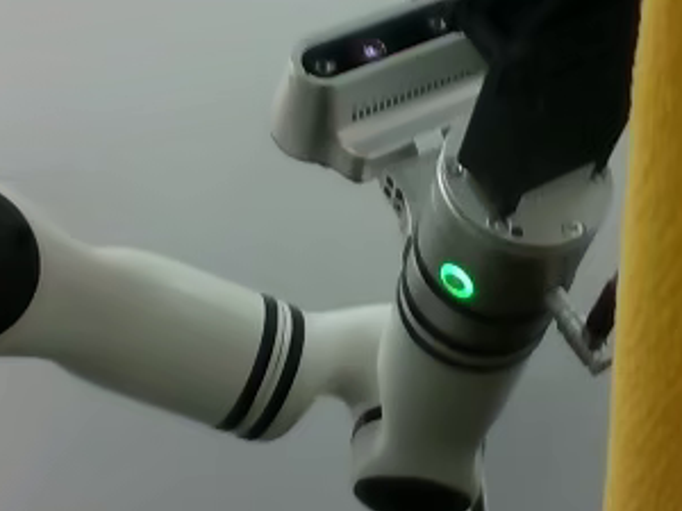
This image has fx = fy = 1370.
distance from camera to the point at <87, 509>?
Options: 0.82 m | 1.68 m
Answer: 0.82 m
distance from camera to the point at <298, 450>?
Options: 1.32 m | 0.82 m
Answer: 0.82 m
distance from camera to the point at <17, 232>?
Options: 0.80 m | 1.25 m | 0.52 m
Answer: 0.52 m
